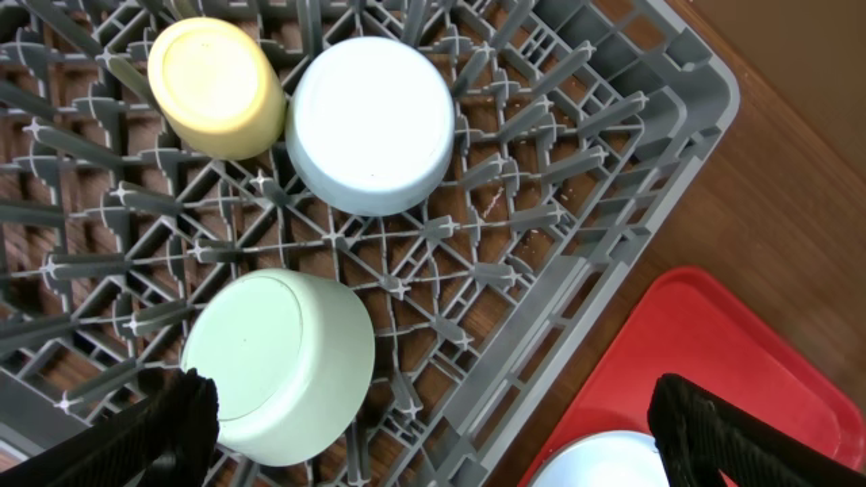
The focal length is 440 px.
### is the pale-blue bowl at (372, 125) left or right of the yellow cup in this picture?
A: right
B: left
A

### Someone wants to drag the grey rack at (636, 149) to the yellow cup. Do they drag it right or left in the picture?
A: left
B: right
A

### Which way, left or right, should the pale-green bowl at (278, 364) be dragged across the image to reach the grey rack at (636, 149)?
A: left
B: right
B

### Should the pale-green bowl at (278, 364) go down or up in the frame in order to reach the yellow cup?
A: down
B: up
B

### The grey rack at (636, 149) is fixed. To meet it, should the pale-green bowl at (278, 364) go farther from the camera or closer to the camera? Select one of those two.
A: farther
B: closer
A

### Along the camera's depth axis, is the yellow cup farther or closer than the grey rack at (636, 149)?
A: farther
B: closer
B

